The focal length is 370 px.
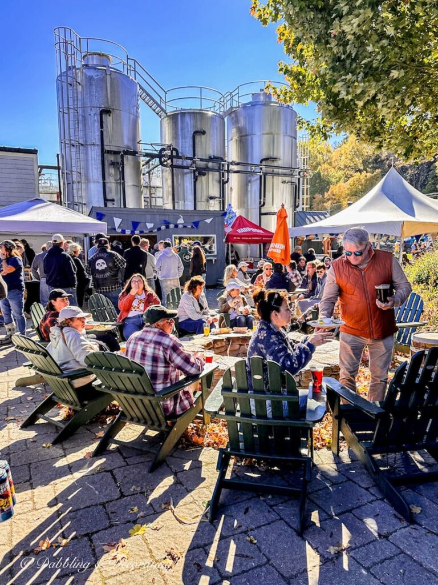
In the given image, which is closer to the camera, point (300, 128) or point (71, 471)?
point (71, 471)

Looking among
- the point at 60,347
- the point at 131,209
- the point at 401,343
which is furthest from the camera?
the point at 131,209

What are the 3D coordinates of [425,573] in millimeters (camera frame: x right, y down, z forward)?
(1110, 1510, 2012)

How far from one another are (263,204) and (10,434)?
18.4 m

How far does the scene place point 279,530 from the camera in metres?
2.36

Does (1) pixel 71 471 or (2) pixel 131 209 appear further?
(2) pixel 131 209

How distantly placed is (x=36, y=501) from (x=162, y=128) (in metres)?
21.7

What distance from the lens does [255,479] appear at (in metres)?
2.90

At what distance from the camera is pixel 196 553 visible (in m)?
2.20

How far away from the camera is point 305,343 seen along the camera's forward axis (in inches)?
117

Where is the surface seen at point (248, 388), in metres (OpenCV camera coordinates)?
(0.22, 0.69, 2.68)

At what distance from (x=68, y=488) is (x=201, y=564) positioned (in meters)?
1.26

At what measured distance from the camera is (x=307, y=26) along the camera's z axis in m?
3.99

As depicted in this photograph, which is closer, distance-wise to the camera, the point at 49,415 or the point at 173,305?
the point at 49,415

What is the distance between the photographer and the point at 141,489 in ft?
9.17

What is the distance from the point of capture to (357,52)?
3.74m

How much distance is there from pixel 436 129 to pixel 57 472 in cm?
607

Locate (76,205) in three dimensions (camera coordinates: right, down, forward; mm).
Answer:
(-6323, -3850, 16531)

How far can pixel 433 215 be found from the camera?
7988mm

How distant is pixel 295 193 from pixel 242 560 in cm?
2099

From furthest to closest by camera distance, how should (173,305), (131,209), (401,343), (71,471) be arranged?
(131,209) → (173,305) → (401,343) → (71,471)

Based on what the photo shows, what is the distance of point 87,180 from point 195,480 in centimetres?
1574

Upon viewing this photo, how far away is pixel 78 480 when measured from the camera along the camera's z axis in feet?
9.59
